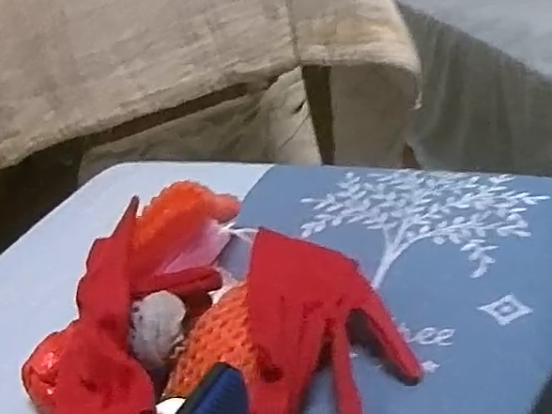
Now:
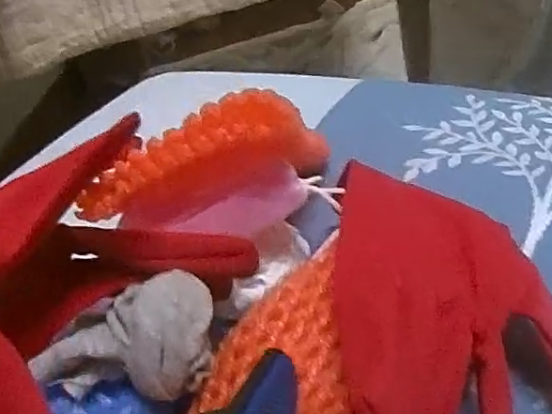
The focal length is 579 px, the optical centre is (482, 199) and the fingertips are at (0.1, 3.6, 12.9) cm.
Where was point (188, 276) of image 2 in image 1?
[170, 294]
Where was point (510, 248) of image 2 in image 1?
[354, 273]
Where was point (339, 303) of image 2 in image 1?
[251, 309]
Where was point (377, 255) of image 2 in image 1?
[272, 280]
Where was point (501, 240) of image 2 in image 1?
[349, 269]
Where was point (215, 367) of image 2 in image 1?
[186, 346]
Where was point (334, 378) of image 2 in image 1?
[249, 349]
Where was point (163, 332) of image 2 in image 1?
[158, 320]
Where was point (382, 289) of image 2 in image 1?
[274, 297]
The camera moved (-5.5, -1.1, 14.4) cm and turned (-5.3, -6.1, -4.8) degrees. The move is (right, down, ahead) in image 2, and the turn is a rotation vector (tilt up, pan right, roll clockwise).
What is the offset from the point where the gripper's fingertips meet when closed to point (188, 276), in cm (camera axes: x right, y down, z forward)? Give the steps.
Match in image 1: (170, 294)
Lens distortion: too large to triangulate
Depth by eye ≈ 18.0 cm
Right of the camera ≈ -10.1 cm
Down from the camera ≈ 2.6 cm
From the fingertips = (right, down, depth) − fingertips = (-10.1, 2.6, 18.0) − (0.1, 3.6, 12.9) = (-10.2, -1.0, 5.1) cm
Would closing now pinch that exact spot? no
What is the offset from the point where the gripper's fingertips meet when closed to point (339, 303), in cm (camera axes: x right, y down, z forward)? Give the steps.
Match in image 1: (251, 309)
Lens distortion: too large to triangulate
Depth by eye ≈ 17.2 cm
Right of the camera ≈ -4.4 cm
Down from the camera ≈ 3.2 cm
From the fingertips = (right, down, depth) − fingertips = (-4.4, 3.2, 17.2) − (0.1, 3.6, 12.9) = (-4.5, -0.4, 4.3) cm
Would closing now pinch that exact spot? no
